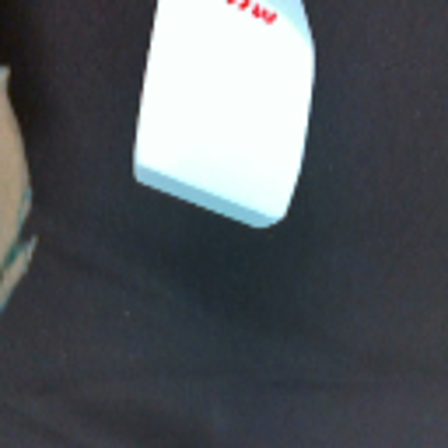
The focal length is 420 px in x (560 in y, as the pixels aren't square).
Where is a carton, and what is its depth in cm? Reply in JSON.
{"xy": [229, 106], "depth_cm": 13.0}
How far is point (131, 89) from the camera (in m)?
0.192
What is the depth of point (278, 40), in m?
0.134
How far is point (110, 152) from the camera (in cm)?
20.5
